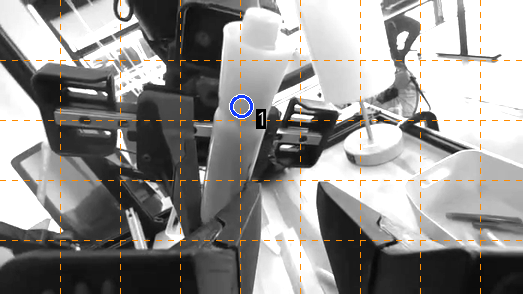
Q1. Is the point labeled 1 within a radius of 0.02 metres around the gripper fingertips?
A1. No

